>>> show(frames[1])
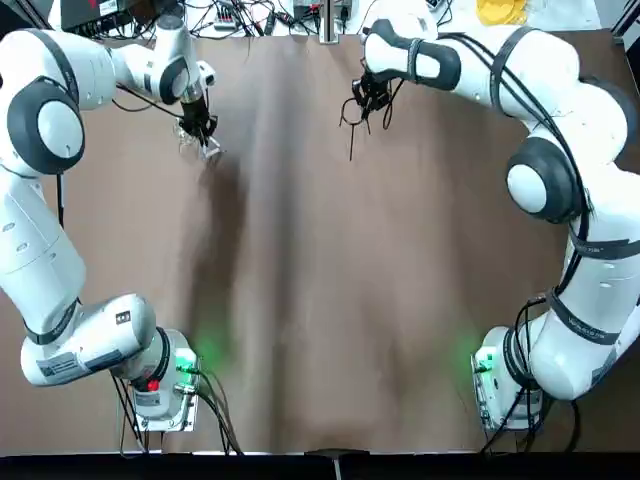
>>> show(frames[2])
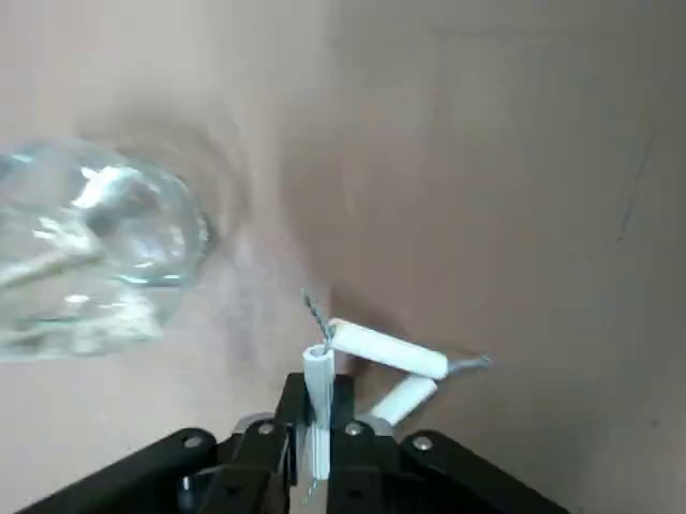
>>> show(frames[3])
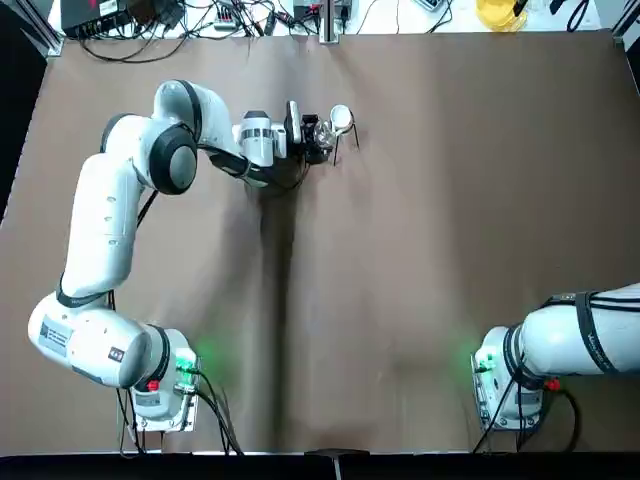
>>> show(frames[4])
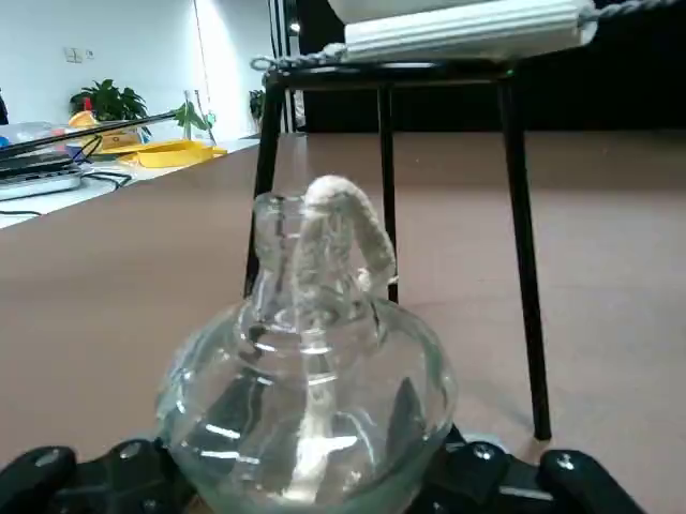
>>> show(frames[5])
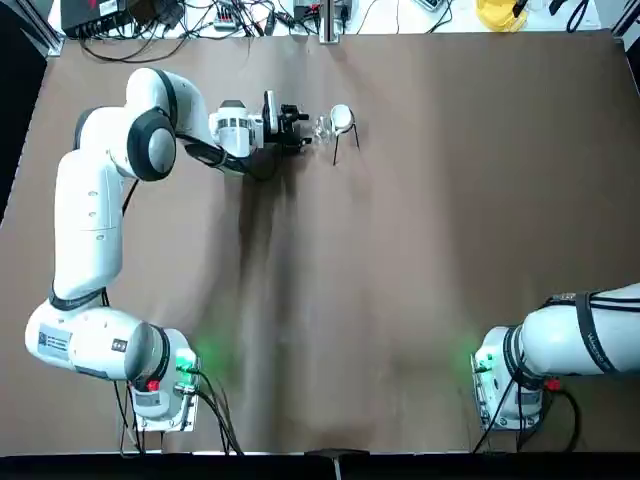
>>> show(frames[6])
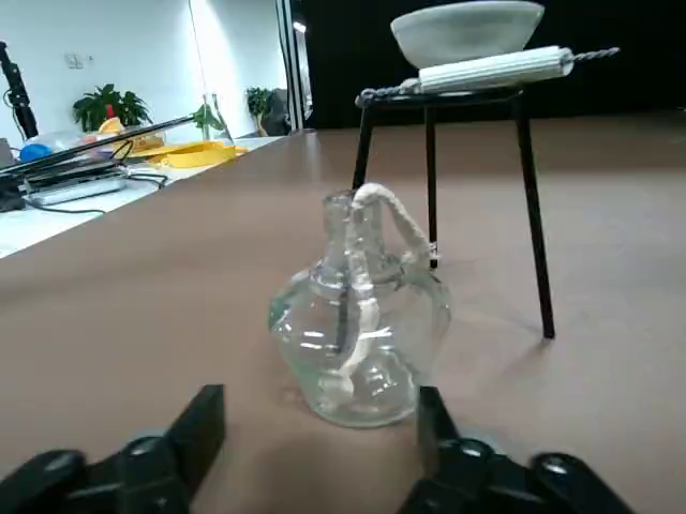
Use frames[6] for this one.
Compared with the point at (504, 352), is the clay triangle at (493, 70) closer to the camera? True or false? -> True.
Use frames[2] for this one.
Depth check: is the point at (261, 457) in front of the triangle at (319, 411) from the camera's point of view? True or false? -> True.
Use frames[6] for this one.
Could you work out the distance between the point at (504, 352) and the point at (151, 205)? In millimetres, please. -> ~518 mm.
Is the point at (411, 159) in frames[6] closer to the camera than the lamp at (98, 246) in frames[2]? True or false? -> False.
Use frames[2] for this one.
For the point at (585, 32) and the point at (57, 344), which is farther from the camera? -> The point at (585, 32).
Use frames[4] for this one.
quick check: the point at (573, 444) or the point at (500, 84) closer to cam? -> The point at (500, 84).
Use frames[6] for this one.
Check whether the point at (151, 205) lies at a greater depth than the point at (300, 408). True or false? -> True.
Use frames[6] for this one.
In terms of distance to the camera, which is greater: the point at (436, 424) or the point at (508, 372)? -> The point at (508, 372).
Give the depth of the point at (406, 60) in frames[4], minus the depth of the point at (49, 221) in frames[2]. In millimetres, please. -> -31 mm.
